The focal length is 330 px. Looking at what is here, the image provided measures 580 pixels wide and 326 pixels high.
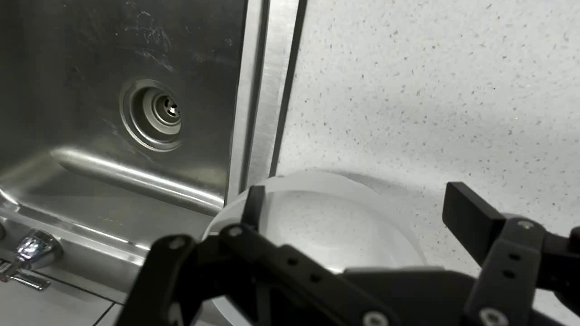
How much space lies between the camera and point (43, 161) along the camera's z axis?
20.91 inches

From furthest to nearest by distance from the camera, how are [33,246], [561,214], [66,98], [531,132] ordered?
[66,98]
[33,246]
[561,214]
[531,132]

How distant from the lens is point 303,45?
27.8 centimetres

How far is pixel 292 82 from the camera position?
0.966ft

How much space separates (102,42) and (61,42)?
0.215 feet

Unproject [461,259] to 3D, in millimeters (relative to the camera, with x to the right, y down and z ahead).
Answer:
(169, 101, 334)

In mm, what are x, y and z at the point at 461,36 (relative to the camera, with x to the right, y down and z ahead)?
(126, -92, 248)

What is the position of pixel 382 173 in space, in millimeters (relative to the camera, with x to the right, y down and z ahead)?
(84, 13, 313)

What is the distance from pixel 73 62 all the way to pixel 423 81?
0.492 metres

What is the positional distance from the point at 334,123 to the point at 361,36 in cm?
7.7

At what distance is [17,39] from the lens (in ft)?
1.484

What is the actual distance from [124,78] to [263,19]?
30.8 centimetres

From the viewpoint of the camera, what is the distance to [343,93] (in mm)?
288

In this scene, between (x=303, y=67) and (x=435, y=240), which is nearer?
(x=303, y=67)

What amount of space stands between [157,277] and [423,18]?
25.0 cm

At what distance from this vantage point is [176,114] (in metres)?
0.518

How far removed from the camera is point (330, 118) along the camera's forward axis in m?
0.301

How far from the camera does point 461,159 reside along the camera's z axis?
0.950 feet

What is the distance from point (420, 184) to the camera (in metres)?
0.309

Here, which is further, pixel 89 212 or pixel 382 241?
pixel 89 212

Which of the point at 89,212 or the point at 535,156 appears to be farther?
the point at 89,212

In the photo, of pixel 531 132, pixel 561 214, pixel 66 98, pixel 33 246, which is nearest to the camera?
pixel 531 132

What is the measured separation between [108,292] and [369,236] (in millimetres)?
413
